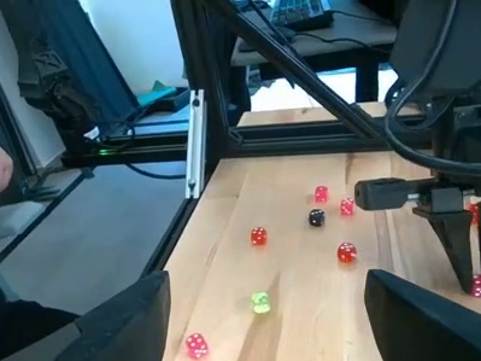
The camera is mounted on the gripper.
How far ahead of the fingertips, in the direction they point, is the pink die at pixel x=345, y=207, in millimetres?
Roughly 311 millimetres ahead of the tips.

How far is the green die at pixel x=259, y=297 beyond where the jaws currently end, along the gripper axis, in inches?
Looks like 7.8 inches.

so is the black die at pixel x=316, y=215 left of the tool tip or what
no

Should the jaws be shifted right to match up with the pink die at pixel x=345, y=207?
yes

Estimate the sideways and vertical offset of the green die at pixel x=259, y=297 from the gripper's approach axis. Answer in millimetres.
The sideways and vertical offset from the gripper's axis to the green die at pixel x=259, y=297 is 9 millimetres to the right and 130 millimetres down.

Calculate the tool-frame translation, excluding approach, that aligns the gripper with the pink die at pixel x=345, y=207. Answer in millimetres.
To center the pink die at pixel x=345, y=207 on the tool axis, the gripper moves 108 millimetres to the right and 86 millimetres down.

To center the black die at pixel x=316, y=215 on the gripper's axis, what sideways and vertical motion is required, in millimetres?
Go 74 millimetres to the right and 91 millimetres down.

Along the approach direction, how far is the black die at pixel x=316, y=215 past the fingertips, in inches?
Approx. 11.7 inches.

